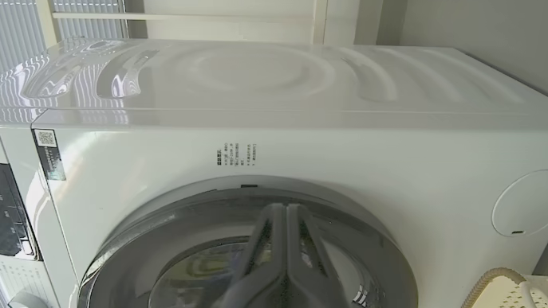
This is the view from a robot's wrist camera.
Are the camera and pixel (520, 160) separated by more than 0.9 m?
Nope
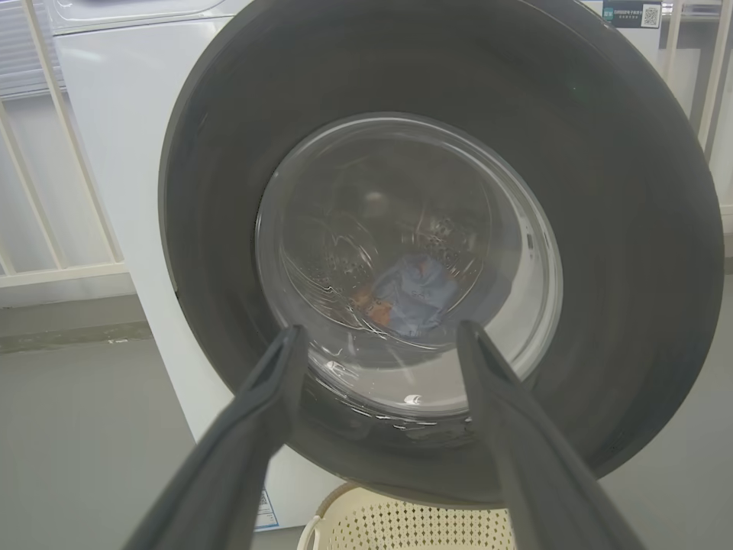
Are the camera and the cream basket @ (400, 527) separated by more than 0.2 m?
Yep
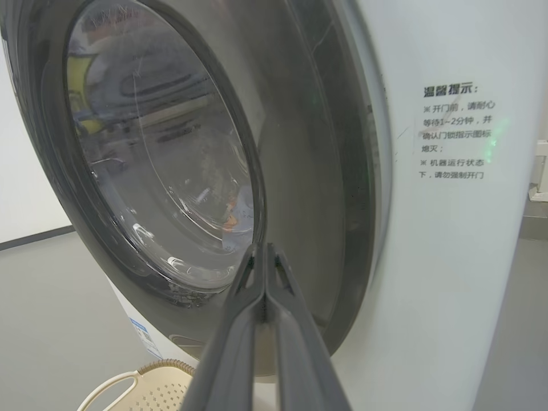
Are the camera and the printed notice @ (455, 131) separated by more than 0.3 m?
Nope
